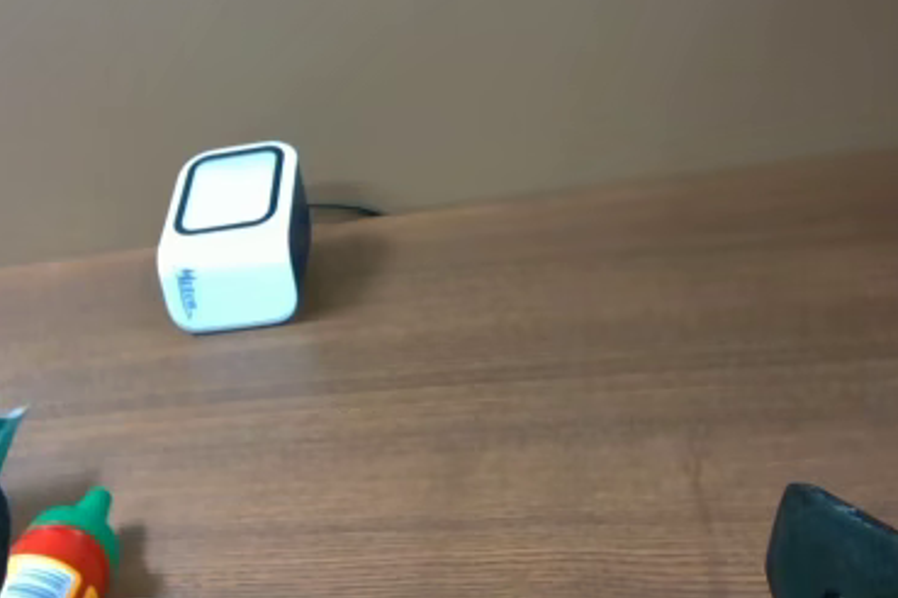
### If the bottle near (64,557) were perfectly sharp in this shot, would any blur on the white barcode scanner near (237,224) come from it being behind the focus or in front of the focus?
behind the focus

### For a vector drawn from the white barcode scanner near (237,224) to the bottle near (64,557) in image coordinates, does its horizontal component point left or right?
left

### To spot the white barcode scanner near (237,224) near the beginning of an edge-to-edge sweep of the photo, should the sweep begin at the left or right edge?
left

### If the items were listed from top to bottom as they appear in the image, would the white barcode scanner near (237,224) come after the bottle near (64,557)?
no

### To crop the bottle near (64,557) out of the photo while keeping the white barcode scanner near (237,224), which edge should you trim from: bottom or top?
bottom

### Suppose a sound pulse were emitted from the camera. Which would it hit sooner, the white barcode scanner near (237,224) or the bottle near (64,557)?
the bottle

